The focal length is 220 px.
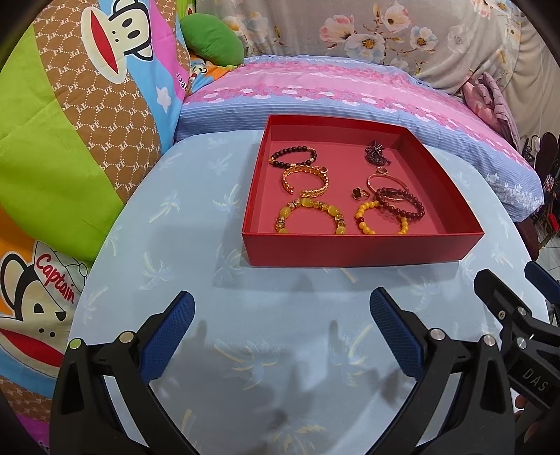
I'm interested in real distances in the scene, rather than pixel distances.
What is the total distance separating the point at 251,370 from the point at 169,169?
30.6cm

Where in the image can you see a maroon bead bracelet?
(400, 205)

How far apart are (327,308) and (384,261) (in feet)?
0.223

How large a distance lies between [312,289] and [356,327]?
51mm

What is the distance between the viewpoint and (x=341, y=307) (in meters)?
0.168

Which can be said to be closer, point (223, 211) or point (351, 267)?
point (351, 267)

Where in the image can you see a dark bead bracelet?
(293, 156)

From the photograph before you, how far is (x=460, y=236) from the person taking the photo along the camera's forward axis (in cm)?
14.8

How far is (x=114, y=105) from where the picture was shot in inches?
8.35

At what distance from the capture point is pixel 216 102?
40.4 cm

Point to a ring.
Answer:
(360, 193)

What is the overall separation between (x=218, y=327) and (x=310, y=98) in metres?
0.454

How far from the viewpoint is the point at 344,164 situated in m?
0.297

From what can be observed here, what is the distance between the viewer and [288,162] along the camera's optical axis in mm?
300

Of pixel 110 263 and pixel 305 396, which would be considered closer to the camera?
pixel 305 396

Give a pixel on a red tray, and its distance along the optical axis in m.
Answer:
(350, 250), 0.167 m

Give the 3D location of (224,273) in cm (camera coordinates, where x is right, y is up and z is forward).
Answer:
(-5.1, -4.2, 19.1)

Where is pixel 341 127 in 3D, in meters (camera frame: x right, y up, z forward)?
(0.099, 0.163, 0.316)

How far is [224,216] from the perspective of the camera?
0.236 meters

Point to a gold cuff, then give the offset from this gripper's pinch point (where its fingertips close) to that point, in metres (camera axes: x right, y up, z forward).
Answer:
(305, 180), offset (0.033, 0.095, 0.141)

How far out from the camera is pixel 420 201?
9.67 inches

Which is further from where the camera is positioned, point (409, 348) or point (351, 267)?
point (351, 267)

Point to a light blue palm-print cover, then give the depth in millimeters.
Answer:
(182, 223), 231 millimeters
